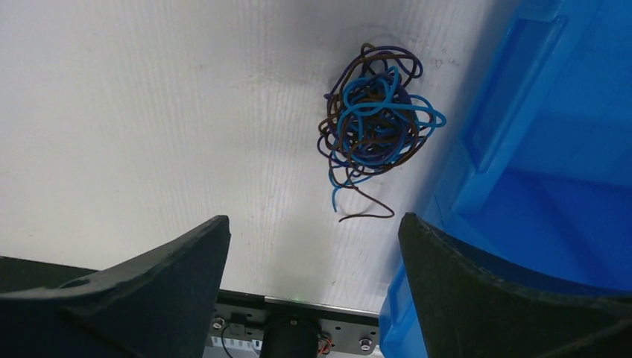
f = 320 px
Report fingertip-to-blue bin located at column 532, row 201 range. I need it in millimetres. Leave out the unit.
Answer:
147
